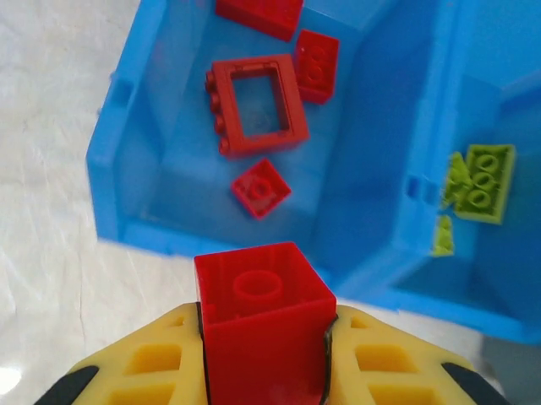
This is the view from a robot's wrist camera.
Seen from the camera, the blue bin at (127, 169) lies at a depth of sixteen centimetres.
Checking point (526, 224) against point (157, 148), the farther from the camera turns out to be point (526, 224).
Point (478, 266) appears at a camera distance of twenty-eight centimetres.
The 3D distance between the blue bin at (127, 169) and point (526, 78) comes to thirty-three centimetres.
Of point (21, 181) and point (314, 350), the camera is closer to point (314, 350).
Straight-line distance, point (314, 350) to point (505, 384): twenty-seven centimetres.
From the viewpoint of this photo, point (526, 78) is twenty-nine centimetres away.
